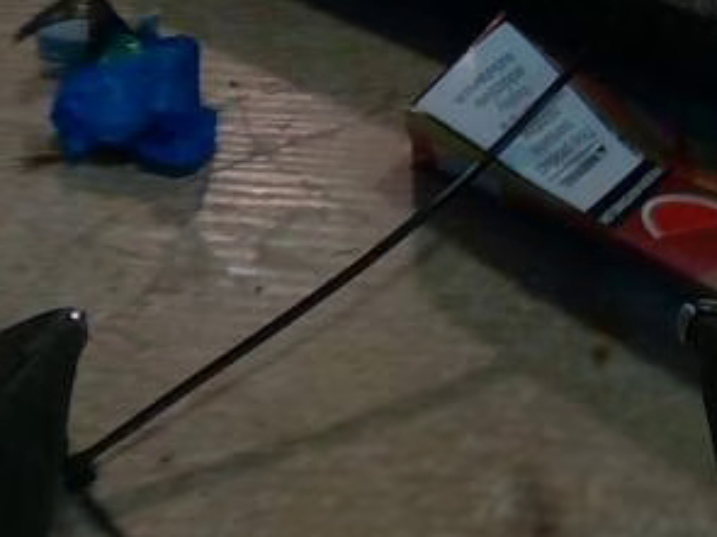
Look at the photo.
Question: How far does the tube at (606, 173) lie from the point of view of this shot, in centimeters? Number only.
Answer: 17.5

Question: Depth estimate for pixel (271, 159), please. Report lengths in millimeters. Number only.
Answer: 213

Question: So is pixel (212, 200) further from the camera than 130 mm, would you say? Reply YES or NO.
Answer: YES

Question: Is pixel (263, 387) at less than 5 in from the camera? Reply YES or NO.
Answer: NO

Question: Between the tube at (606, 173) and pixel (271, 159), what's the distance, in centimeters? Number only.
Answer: 7.4

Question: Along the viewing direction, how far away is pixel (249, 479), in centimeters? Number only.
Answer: 16.8

